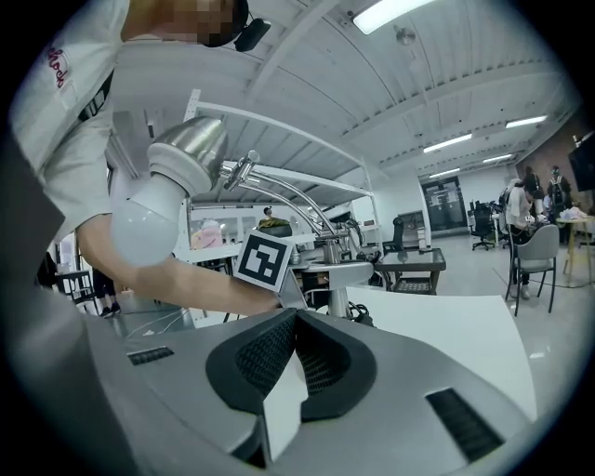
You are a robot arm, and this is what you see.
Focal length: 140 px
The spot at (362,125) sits 7 ft from the camera.
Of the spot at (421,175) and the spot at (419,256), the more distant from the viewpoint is the spot at (421,175).
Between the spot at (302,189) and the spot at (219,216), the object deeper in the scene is the spot at (219,216).
